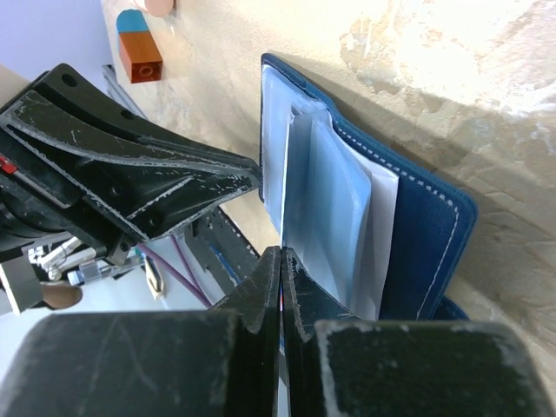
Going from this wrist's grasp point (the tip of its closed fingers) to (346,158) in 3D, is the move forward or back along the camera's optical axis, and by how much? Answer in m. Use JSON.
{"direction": "back", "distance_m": 0.022}

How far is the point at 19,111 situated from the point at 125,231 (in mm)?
81

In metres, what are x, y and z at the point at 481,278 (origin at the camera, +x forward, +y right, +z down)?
(0.129, 0.075, 0.025)

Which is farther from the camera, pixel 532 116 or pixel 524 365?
pixel 532 116

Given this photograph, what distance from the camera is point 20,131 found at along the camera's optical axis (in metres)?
0.158

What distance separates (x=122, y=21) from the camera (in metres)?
0.343

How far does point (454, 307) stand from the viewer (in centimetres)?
13.6

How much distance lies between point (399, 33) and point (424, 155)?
4.7 cm

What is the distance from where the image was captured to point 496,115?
0.108 meters

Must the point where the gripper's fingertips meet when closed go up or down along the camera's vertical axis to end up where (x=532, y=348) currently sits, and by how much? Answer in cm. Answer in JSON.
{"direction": "down", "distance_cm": 3.1}

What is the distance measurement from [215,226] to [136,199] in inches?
6.31

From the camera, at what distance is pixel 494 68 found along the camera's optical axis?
0.104m

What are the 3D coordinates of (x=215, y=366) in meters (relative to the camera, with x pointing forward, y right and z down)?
(0.031, -0.006, 0.014)

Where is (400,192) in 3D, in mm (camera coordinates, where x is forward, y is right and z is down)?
(115, 39, -7)

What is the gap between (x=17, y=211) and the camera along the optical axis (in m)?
0.200

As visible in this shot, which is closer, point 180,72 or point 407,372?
point 407,372

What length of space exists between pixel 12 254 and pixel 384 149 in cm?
29.4

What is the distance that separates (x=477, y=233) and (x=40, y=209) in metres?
0.209

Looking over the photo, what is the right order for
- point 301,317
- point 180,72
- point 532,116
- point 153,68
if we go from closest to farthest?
point 301,317
point 532,116
point 180,72
point 153,68

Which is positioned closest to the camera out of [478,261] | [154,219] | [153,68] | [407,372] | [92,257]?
[407,372]

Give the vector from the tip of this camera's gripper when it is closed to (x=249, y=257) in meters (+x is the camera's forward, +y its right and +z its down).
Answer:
(0.163, -0.031, 0.022)

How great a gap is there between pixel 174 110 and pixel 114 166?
0.198 meters

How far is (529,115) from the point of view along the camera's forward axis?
0.100m

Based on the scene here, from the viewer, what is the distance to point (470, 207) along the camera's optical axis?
0.101 m

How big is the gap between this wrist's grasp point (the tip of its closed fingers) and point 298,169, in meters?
0.039

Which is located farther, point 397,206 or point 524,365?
point 397,206

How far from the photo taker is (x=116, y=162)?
17.4 cm
